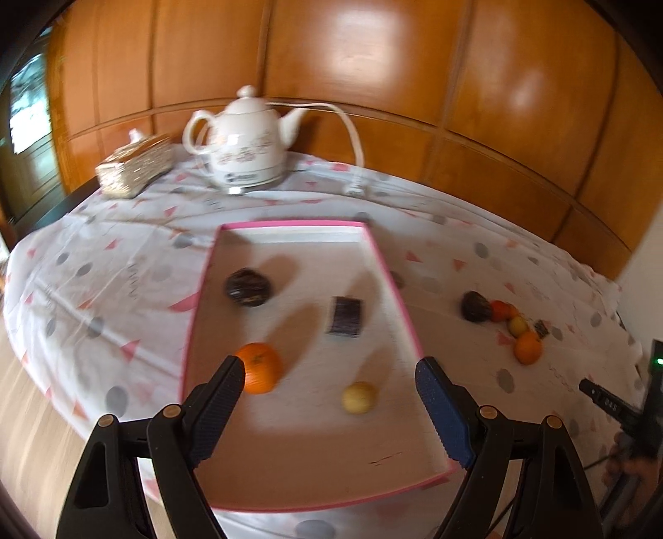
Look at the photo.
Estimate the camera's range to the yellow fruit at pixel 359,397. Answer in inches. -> 6.9 in
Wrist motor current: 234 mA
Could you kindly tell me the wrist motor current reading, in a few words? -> 234 mA
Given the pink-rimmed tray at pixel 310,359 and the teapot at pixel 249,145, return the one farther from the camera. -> the teapot
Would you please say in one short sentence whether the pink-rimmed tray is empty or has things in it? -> The tray has things in it.
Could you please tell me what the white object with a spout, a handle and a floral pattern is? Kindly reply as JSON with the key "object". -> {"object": "kettle"}
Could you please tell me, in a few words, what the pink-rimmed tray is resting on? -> On a patterned tablecloth
